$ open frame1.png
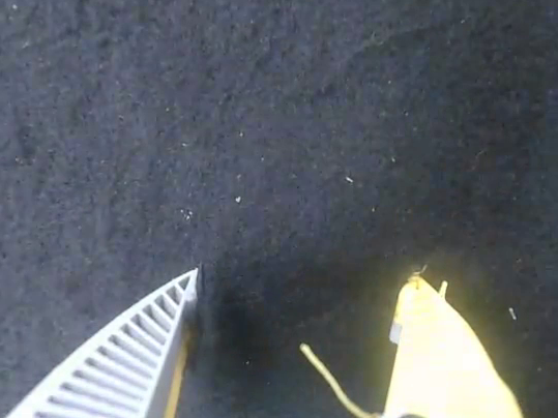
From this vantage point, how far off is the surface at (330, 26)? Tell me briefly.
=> Somewhere near 14.3 cm.
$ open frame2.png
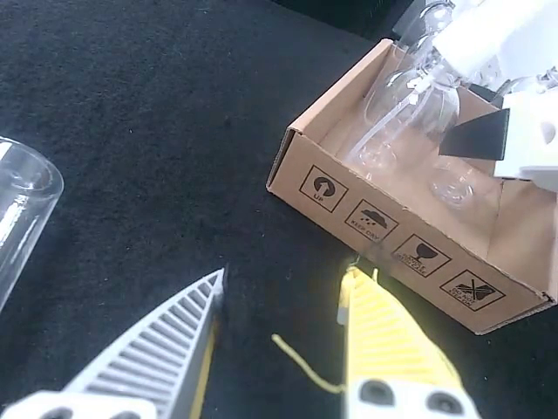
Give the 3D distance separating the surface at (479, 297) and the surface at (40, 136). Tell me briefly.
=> Around 24.5 cm, point to point.
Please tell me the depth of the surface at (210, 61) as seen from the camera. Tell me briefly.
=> Depth: 29.1 cm.
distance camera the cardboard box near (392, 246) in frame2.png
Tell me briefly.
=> Estimated at 21.2 cm.
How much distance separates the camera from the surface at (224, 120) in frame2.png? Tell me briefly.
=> The surface at (224, 120) in frame2.png sits about 26.1 cm away.
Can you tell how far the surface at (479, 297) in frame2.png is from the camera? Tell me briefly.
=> Estimated at 20.3 cm.
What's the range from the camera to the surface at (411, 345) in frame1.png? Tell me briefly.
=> The depth is 10.1 cm.
